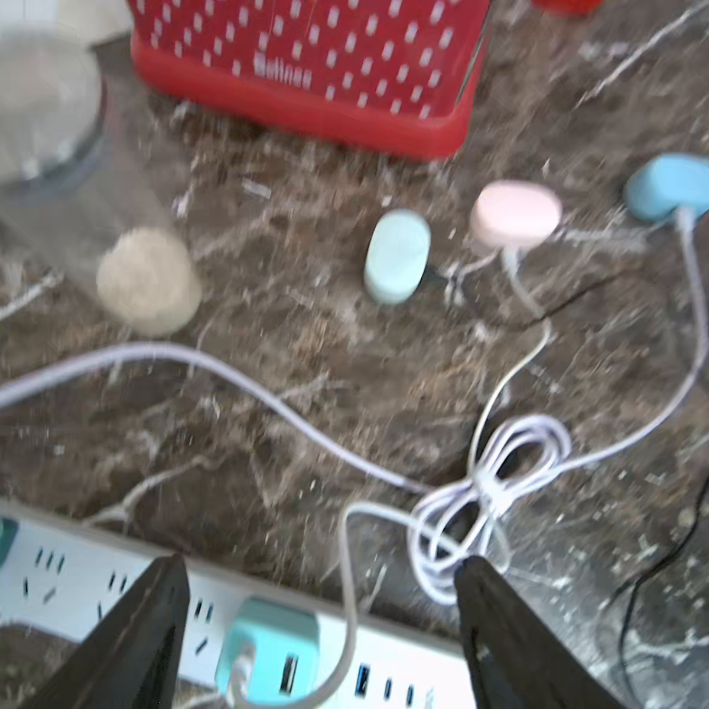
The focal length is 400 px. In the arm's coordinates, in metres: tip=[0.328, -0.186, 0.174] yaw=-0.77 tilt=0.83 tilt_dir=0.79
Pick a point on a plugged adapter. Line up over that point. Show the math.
Plugged adapter: pixel (273, 631)
Where the gripper would land: (313, 539)
Gap right in the picture ~ -0.017 m
Gap up in the picture ~ -0.029 m
Picture right, in the arm's axes = (cos(yaw), sin(yaw)) = (cos(-0.77), sin(-0.77)) = (0.718, -0.696)
Picture up, in the arm's axes = (-sin(yaw), cos(yaw)) = (0.696, 0.718)
Move = gap right * picture right + gap up * picture up = -0.017 * (0.718, -0.696) + (-0.029) * (0.696, 0.718) = (-0.032, -0.009) m
Goal = tip + move = (0.328, -0.186) + (-0.032, -0.009) = (0.296, -0.195) m
Distance to move = sqrt((-0.032)**2 + (-0.009)**2) = 0.033 m
Lined up before the move (within 0.02 m)? 0.033 >= 0.02, so no
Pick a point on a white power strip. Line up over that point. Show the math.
White power strip: pixel (68, 569)
Where the gripper would land: (313, 539)
Gap right in the picture ~ -0.129 m
Gap up in the picture ~ -0.012 m
Picture right, in the arm's axes = (cos(yaw), sin(yaw)) = (cos(-0.77), sin(-0.77)) = (0.718, -0.696)
Picture up, in the arm's axes = (-sin(yaw), cos(yaw)) = (0.696, 0.718)
Move = gap right * picture right + gap up * picture up = -0.129 * (0.718, -0.696) + (-0.012) * (0.696, 0.718) = (-0.101, 0.081) m
Goal = tip + move = (0.328, -0.186) + (-0.101, 0.081) = (0.227, -0.105) m
Distance to move = sqrt((-0.101)**2 + 0.081**2) = 0.129 m
Lined up before the move (within 0.02 m)? 0.129 >= 0.02, so no
